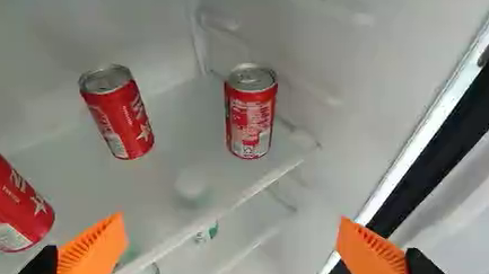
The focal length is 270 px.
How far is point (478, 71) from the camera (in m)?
0.200
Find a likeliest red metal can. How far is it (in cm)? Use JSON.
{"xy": [250, 113], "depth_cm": 28.2}
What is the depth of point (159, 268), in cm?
41.9
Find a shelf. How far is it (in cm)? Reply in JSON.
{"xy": [173, 151], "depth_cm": 35.7}
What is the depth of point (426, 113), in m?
0.234
